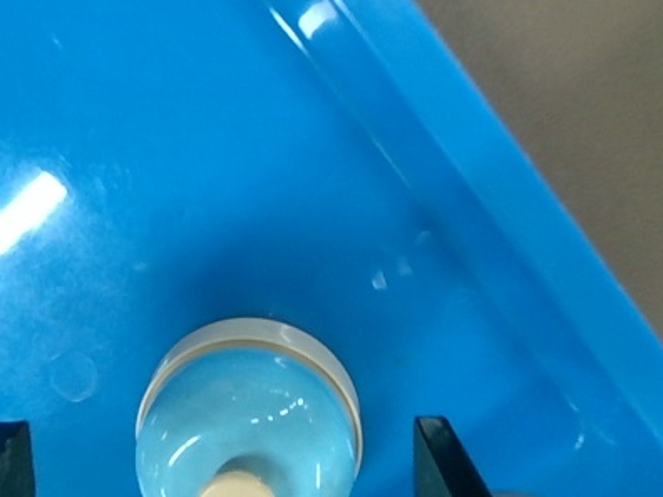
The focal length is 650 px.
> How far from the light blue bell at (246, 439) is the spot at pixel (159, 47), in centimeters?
10.4
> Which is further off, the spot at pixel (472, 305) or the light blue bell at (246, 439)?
spot at pixel (472, 305)
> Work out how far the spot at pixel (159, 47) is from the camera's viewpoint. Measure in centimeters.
16.9
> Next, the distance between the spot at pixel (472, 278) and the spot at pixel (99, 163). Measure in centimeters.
11.0
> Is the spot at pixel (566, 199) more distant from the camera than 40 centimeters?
No.
